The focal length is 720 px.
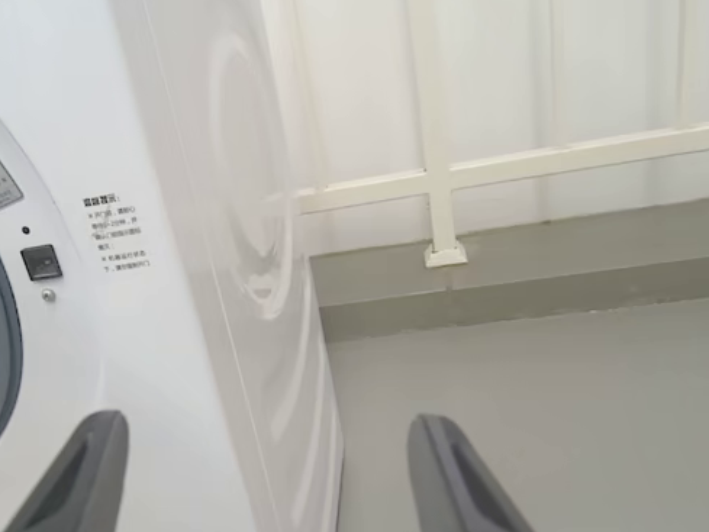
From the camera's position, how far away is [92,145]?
1.279 ft

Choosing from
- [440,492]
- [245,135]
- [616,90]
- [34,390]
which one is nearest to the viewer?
[440,492]

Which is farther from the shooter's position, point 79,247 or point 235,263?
point 235,263

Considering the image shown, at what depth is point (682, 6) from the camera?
1278mm

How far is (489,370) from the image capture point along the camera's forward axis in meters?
1.149

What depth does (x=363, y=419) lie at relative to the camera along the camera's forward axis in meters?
1.068

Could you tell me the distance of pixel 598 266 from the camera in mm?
1264

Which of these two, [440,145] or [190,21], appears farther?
[440,145]

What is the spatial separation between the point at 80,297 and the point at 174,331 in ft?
0.229

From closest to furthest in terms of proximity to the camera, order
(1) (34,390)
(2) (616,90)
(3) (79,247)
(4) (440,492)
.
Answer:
(4) (440,492), (3) (79,247), (1) (34,390), (2) (616,90)

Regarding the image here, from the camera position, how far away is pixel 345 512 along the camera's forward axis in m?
0.869

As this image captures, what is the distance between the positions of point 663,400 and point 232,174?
722 mm

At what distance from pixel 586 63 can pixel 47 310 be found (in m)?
1.114

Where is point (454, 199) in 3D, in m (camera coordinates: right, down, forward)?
(0.190, -0.127, 1.493)

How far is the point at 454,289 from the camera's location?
50.65 inches

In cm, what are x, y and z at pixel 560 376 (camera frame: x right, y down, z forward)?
(30.1, 16.6, 110.1)

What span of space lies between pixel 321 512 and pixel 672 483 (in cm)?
41.3

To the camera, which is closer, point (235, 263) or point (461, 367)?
point (235, 263)

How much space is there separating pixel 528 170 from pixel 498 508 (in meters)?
1.311

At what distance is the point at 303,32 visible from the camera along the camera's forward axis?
4.437 feet

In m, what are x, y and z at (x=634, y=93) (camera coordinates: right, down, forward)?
(0.462, -0.283, 1.337)

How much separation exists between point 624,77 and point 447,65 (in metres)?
0.292

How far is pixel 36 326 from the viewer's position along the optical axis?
45.3 cm
